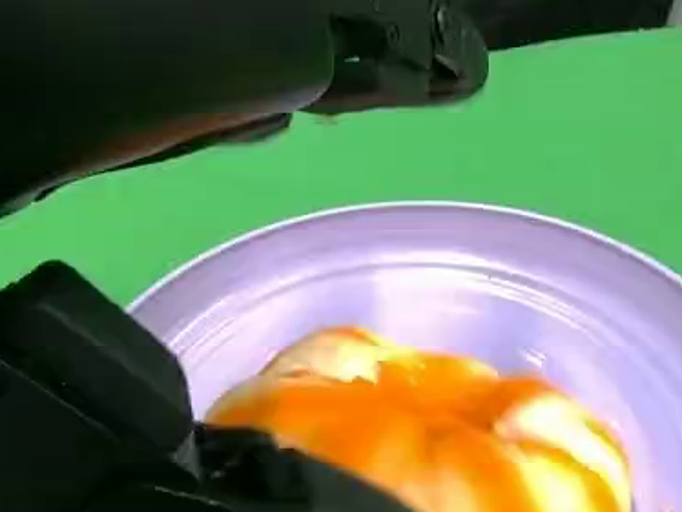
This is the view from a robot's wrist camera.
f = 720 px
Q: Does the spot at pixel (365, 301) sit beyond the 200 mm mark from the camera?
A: yes
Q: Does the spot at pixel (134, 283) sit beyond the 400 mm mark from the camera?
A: no
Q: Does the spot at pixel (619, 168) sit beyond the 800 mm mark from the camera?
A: no
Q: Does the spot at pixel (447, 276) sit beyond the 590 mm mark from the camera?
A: no
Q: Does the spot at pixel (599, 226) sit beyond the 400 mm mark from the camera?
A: no
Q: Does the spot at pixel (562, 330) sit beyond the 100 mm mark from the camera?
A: yes
